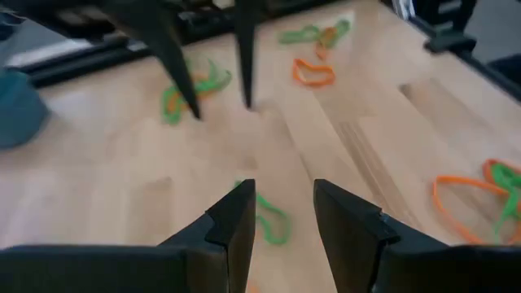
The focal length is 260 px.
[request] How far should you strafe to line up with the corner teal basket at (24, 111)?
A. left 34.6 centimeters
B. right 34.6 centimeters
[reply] A. left 34.6 centimeters
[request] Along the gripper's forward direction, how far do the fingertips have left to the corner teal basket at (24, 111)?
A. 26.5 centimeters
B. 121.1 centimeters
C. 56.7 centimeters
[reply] A. 26.5 centimeters
